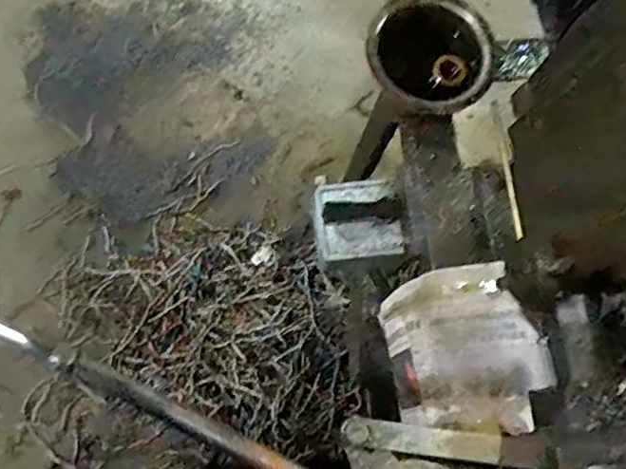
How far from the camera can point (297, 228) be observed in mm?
1339

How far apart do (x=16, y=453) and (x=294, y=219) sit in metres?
0.765

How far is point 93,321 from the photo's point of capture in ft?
4.141

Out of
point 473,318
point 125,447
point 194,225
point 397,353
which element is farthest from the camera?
point 194,225

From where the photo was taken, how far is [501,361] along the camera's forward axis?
580 millimetres

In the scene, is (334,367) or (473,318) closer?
(473,318)

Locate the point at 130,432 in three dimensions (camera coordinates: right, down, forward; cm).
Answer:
(-38.2, 41.5, 121.7)

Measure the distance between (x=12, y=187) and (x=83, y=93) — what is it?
11.10 inches

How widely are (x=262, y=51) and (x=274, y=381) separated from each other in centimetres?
79.2

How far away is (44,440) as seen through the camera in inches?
47.12

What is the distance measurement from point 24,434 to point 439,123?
1.053m

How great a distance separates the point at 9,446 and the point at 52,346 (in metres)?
0.215

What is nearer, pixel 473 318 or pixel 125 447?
pixel 473 318

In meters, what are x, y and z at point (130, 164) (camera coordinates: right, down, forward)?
(-0.437, -0.167, 1.392)

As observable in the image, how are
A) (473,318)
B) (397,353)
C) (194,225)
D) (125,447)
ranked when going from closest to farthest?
(473,318)
(397,353)
(125,447)
(194,225)

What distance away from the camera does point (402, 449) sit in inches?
15.91

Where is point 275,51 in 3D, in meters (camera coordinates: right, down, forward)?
(-0.093, -0.457, 1.472)

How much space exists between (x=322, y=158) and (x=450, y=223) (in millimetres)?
807

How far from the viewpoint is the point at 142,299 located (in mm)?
1272

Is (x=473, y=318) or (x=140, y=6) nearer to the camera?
(x=473, y=318)

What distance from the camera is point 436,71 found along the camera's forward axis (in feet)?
2.096

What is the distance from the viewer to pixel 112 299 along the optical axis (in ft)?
4.182

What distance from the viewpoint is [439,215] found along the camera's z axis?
64.9 cm
